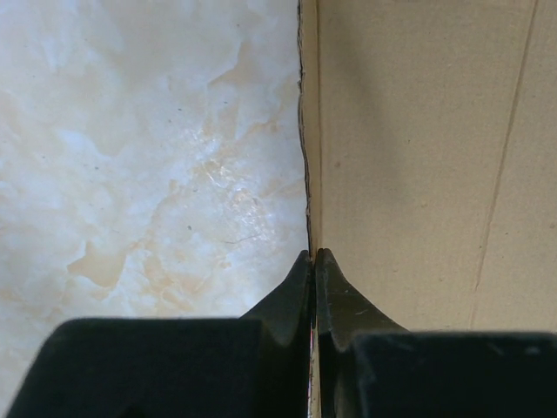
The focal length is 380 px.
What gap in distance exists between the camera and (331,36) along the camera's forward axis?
151 millimetres

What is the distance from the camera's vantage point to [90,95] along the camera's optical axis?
0.192 m

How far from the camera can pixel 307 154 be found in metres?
0.171

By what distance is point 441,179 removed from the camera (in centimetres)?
17.2

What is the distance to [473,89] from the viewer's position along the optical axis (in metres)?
0.154

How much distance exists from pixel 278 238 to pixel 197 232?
46mm

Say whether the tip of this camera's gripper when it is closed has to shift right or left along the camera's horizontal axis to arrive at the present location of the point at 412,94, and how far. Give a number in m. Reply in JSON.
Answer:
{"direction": "right", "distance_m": 0.042}

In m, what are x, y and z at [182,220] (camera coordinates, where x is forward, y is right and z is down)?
(0.215, -0.053, 0.006)

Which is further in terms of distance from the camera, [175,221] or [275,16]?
[175,221]

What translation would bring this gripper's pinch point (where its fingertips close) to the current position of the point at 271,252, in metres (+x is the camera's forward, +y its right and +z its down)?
(0.065, -0.019, 0.005)

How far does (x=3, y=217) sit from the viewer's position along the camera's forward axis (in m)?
0.236

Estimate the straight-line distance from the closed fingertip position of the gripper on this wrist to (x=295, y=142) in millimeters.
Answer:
63

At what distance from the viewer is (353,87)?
6.23 inches

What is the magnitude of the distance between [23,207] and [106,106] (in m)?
0.087

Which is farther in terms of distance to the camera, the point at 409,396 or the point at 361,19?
the point at 361,19

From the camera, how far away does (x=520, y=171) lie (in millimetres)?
167

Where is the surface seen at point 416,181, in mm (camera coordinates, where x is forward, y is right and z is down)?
(173, 66, -13)

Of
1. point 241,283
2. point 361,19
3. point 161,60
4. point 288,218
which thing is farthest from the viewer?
point 241,283

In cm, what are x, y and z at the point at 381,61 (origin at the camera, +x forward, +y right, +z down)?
(15.3, 4.3, -6.2)

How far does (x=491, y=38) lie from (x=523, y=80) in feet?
0.078

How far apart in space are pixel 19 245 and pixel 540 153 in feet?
0.963

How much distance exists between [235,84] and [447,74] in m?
0.095

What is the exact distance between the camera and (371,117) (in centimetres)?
16.3

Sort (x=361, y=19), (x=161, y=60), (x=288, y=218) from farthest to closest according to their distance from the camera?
(x=288, y=218)
(x=161, y=60)
(x=361, y=19)

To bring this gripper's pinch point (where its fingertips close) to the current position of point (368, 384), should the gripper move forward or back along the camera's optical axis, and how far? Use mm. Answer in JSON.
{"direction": "back", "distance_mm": 117}

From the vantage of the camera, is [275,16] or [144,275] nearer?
[275,16]

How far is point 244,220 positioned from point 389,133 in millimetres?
90
